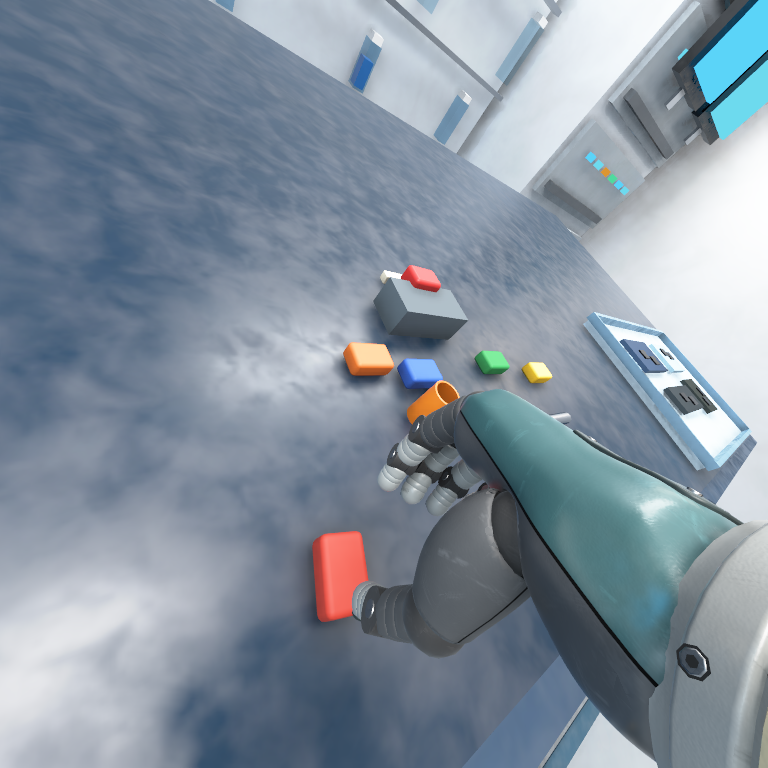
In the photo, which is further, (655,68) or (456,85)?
(456,85)

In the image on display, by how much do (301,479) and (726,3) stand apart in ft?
10.14

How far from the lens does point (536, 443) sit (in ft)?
0.31

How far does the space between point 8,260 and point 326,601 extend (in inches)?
13.13

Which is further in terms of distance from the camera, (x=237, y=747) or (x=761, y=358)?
(x=761, y=358)

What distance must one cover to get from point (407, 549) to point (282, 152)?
63.9cm

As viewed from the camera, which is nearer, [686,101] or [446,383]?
[446,383]

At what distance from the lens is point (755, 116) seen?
2371 mm

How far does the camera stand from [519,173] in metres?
2.36

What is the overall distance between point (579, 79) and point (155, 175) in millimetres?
2721

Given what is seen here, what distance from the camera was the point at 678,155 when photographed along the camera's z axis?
2.69m

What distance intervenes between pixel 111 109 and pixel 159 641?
0.56 metres

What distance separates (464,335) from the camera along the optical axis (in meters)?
0.56

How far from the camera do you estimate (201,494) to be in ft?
0.76

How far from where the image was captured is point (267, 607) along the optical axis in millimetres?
216

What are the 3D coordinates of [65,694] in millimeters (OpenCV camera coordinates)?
(-148, 144, 158)

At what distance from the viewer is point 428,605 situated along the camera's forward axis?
0.329 feet

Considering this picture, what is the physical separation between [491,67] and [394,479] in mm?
3018

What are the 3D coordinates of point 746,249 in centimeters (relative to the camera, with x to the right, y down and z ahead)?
(257.8, -95.7, 242.0)

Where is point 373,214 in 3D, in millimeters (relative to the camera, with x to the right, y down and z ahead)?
(-20, -317, 636)

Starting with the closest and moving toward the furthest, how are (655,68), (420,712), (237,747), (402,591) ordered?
(402,591) < (237,747) < (420,712) < (655,68)

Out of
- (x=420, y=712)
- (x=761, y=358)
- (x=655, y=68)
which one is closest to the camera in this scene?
(x=420, y=712)

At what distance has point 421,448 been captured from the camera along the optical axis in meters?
0.18
